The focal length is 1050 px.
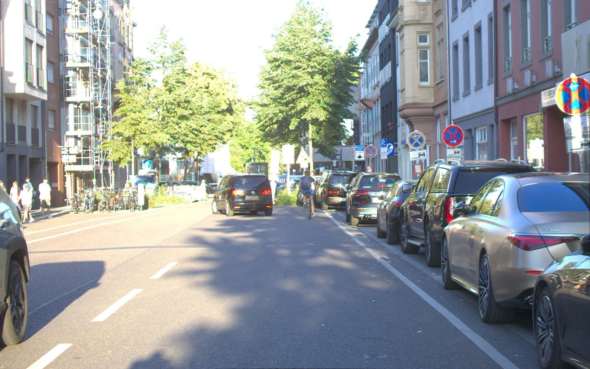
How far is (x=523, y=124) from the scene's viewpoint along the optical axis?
105 ft

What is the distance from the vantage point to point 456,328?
33.8ft

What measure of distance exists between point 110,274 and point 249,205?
2382cm

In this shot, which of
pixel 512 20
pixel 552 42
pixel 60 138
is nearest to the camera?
pixel 552 42

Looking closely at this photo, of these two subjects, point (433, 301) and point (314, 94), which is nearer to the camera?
point (433, 301)

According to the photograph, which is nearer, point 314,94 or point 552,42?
point 552,42

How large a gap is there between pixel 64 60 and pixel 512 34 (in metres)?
36.4

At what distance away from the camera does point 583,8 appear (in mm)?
24355

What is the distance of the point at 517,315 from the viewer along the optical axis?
10.2m

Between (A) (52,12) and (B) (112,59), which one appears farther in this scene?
(B) (112,59)

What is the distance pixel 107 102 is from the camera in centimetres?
6558

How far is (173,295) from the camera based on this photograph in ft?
42.7

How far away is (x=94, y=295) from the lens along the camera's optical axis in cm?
1308

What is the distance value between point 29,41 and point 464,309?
138 feet

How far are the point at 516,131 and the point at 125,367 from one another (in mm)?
25395

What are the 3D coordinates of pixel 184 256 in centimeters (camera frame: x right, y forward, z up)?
(-198, 1928, -139)

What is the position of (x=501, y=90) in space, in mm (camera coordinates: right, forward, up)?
(6632, 33451, 2845)

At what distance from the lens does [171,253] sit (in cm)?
2010

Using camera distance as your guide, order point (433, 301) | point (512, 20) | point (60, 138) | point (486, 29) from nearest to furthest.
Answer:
point (433, 301) → point (512, 20) → point (486, 29) → point (60, 138)

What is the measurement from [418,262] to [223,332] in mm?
8812

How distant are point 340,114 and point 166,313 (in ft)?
150

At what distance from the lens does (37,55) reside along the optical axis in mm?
51796

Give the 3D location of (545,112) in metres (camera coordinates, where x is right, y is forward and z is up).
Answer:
(6.63, 27.63, 1.77)
